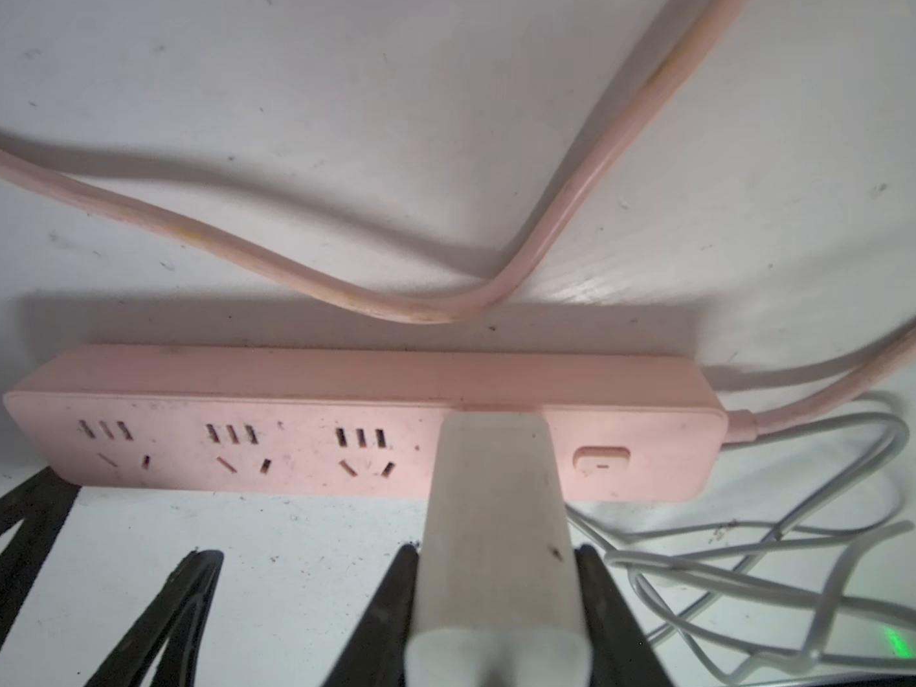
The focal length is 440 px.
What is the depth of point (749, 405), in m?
0.166
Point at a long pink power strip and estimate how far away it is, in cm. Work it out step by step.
Location: (169, 417)
Edges: (12, 415), (724, 431)
Size in the image = √((724 − 12)² + (431 − 415)²) = 712 px
True size ≈ 22.3 cm
Distance from the camera = focal length × true size / size in the image = 440 × 22.3 / 712 = 13.8 cm
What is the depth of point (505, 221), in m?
0.129
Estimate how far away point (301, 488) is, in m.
0.151
